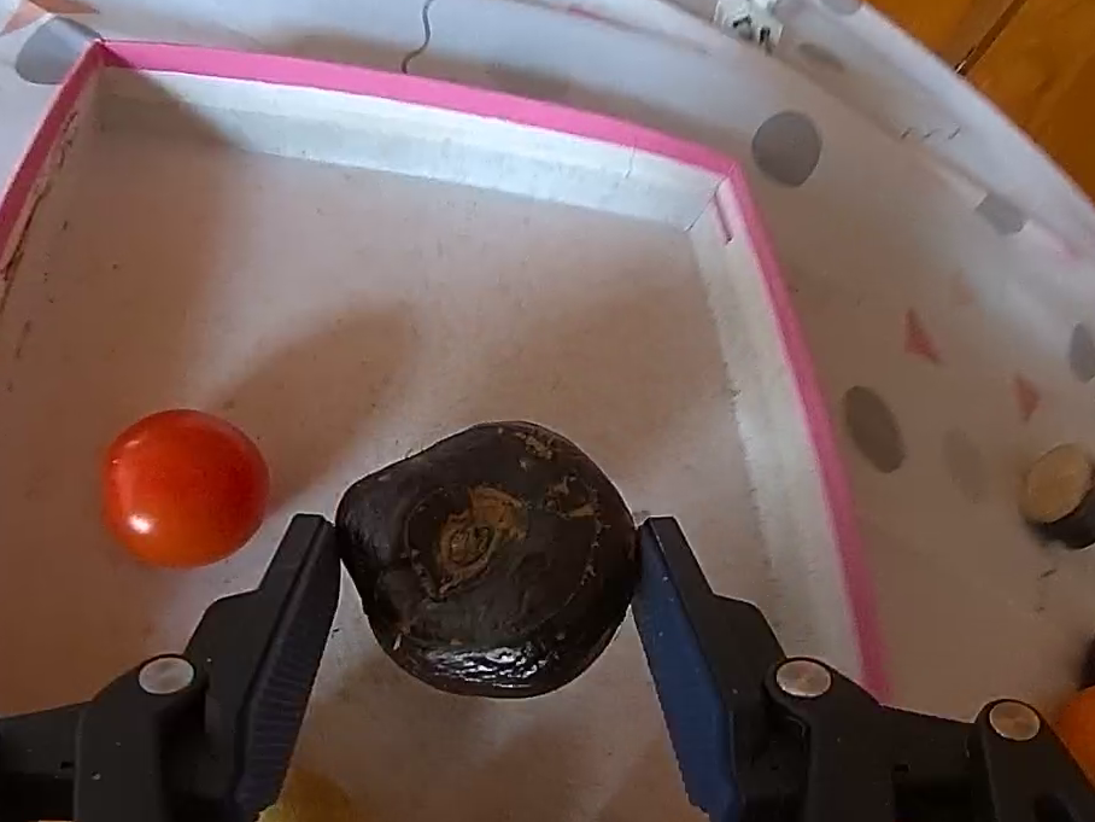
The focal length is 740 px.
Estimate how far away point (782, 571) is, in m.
0.164
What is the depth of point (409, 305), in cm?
17.9
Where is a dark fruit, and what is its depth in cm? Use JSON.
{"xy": [490, 555], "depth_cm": 10.3}
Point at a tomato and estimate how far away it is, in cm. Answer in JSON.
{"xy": [182, 474], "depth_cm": 11.7}
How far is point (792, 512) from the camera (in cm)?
16.5
